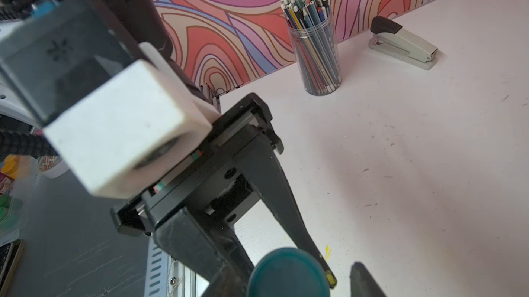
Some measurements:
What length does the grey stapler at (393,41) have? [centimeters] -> Approx. 14.1 centimetres
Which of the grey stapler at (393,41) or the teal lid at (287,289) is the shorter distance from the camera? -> The teal lid
